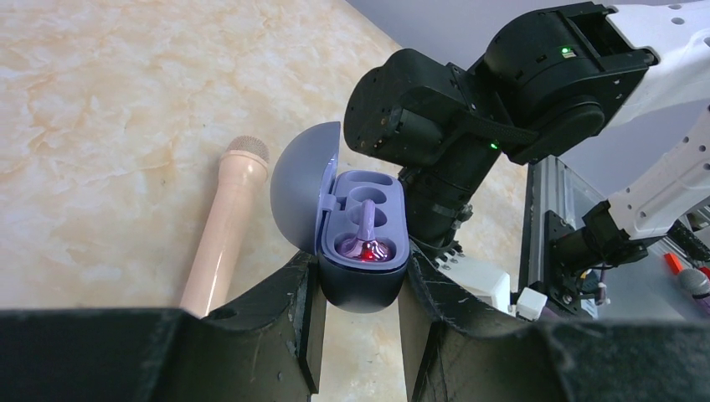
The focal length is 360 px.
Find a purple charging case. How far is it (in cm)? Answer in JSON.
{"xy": [316, 198], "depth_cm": 11.4}
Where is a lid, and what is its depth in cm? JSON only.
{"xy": [306, 163], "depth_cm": 12.1}
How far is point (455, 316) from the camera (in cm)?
7.5
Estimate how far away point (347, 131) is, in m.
0.25
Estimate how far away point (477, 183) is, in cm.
27.8
